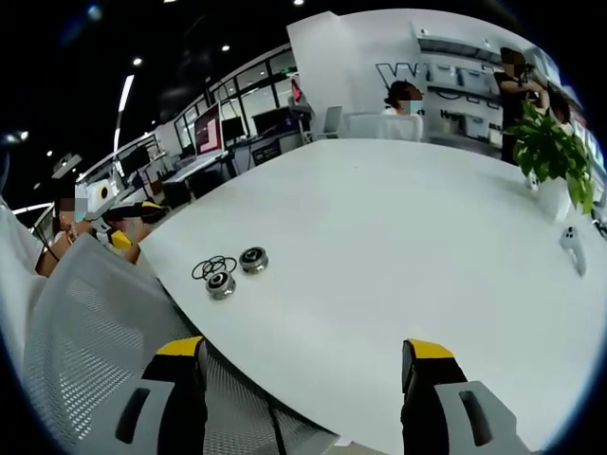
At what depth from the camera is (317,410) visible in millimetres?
128

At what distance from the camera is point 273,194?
520mm

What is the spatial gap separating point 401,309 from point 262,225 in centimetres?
29.9

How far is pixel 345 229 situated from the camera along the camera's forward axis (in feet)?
1.089

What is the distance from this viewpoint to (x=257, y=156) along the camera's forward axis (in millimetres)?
2090

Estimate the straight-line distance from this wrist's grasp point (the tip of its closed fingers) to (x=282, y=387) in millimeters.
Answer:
81

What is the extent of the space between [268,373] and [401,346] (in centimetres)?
13.2

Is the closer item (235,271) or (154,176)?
(235,271)

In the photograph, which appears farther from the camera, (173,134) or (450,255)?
(173,134)

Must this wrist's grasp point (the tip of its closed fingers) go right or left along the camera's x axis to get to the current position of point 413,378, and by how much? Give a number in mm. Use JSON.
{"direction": "right", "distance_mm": 42}

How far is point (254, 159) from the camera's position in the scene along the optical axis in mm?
2080

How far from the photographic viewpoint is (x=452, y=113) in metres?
1.535

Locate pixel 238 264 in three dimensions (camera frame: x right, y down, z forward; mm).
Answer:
(-107, 36, 308)

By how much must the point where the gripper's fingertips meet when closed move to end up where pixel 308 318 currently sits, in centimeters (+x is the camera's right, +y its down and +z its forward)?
(0.0, 2.2, 8.6)

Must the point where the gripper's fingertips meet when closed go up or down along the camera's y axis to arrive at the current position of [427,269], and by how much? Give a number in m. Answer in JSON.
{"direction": "up", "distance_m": 0.026}

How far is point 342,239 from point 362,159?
485 millimetres

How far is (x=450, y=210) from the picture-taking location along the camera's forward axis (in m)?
0.324

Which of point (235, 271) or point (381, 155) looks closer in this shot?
point (235, 271)

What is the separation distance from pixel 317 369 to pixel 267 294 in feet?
0.388

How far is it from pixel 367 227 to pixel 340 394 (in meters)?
0.260

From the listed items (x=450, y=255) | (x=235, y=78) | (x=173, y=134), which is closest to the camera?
(x=450, y=255)

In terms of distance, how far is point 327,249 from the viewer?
30.0cm

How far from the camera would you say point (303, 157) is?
2.706 feet

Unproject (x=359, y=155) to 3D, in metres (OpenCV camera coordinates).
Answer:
(0.214, -0.339, 0.716)

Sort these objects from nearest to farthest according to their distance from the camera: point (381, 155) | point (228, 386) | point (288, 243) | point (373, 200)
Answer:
point (228, 386)
point (288, 243)
point (373, 200)
point (381, 155)

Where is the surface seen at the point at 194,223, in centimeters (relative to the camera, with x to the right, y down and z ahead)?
(-30.1, -5.2, 48.8)

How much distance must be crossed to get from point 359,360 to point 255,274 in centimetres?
18.6
